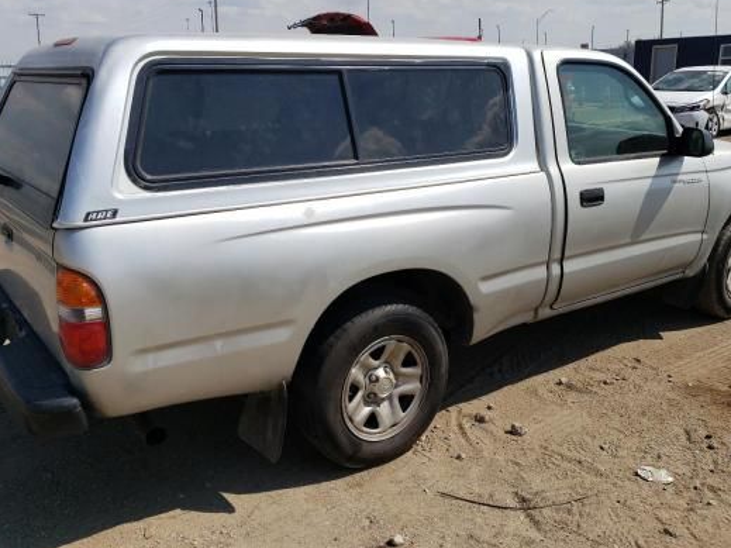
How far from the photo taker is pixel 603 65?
14.8 ft

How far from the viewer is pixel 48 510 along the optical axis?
3.43 m

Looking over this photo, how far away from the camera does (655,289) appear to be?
6083 mm

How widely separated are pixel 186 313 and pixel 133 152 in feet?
2.01

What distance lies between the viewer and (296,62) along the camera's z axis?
10.8 feet

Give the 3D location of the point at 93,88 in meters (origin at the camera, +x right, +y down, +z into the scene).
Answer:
(-0.98, -0.67, 2.88)

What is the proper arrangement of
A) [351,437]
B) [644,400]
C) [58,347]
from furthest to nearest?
1. [644,400]
2. [351,437]
3. [58,347]

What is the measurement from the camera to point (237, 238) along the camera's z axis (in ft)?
9.81

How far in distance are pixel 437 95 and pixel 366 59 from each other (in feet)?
1.44

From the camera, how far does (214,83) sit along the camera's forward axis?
307 centimetres

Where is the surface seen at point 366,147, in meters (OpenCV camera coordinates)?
(0.01, -0.56, 3.48)

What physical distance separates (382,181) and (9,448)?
2.28 meters

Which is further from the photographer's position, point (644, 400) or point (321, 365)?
point (644, 400)

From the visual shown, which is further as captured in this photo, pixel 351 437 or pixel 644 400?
pixel 644 400

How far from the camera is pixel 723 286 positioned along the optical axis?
17.7ft

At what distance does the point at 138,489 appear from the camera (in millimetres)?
3594

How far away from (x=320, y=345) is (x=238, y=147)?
897mm

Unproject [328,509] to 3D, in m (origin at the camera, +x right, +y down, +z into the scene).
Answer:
(-0.16, 1.02, 3.43)

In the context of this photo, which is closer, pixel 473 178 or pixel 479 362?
pixel 473 178

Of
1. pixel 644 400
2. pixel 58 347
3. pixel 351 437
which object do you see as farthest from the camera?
pixel 644 400

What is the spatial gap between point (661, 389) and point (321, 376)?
2.24 metres

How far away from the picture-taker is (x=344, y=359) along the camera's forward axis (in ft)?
11.2

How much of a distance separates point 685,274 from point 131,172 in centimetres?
372
